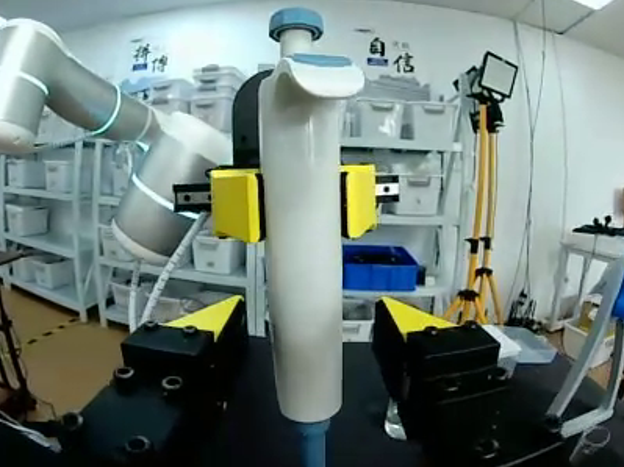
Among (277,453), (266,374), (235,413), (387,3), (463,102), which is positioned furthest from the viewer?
(387,3)

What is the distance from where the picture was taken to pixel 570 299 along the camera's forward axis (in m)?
2.306

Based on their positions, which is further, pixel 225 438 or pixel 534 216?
pixel 534 216

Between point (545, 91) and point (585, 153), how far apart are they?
0.703m

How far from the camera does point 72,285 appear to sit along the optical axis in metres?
2.300

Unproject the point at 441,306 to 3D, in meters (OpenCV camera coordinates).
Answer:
(0.873, 0.523, 2.094)

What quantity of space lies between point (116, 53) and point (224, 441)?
313.7cm

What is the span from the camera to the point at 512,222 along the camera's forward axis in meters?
2.255

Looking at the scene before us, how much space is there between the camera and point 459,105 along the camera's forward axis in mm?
1681

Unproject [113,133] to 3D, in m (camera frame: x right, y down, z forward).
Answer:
(-0.369, -0.171, 0.510)

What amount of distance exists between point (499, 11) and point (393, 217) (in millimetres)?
2066

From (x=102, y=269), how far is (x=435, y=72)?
2919 mm

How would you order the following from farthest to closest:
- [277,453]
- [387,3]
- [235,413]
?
1. [387,3]
2. [235,413]
3. [277,453]

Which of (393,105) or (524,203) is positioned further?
(524,203)

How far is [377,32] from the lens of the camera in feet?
7.015

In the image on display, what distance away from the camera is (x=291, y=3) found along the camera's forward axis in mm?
2157

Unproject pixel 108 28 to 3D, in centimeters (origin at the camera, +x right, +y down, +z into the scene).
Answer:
(-197.8, -186.2, 225.0)

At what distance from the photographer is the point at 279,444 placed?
38.3 centimetres

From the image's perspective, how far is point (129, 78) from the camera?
2295mm

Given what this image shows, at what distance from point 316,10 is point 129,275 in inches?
100.20

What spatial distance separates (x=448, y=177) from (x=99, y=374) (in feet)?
8.209

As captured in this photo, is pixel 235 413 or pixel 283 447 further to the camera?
pixel 235 413

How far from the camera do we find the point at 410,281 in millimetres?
1762
